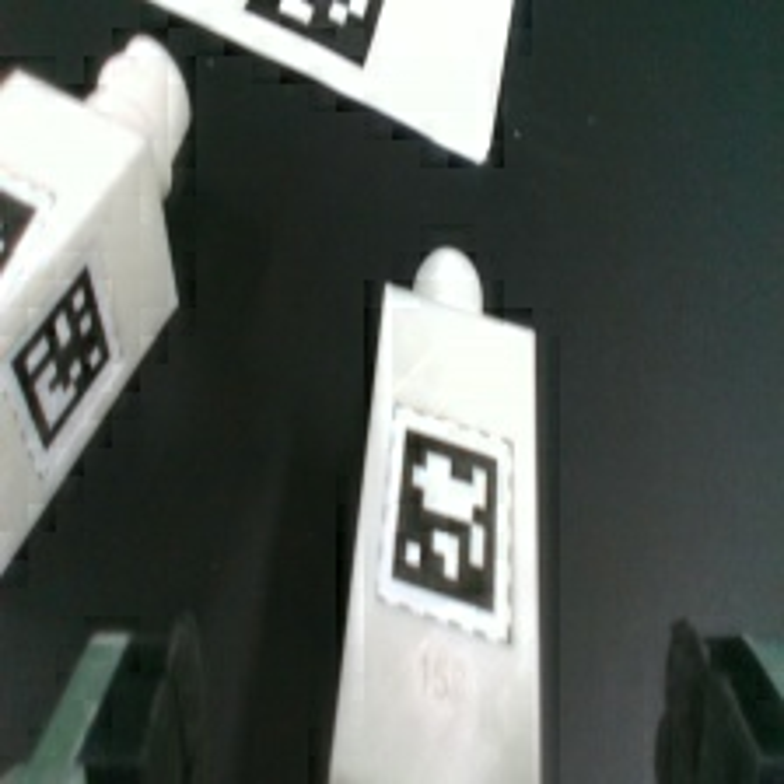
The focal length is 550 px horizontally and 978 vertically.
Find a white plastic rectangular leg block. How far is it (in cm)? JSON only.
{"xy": [439, 680], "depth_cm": 9.9}
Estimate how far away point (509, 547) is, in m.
0.110
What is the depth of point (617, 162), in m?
0.209
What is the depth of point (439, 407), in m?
0.120
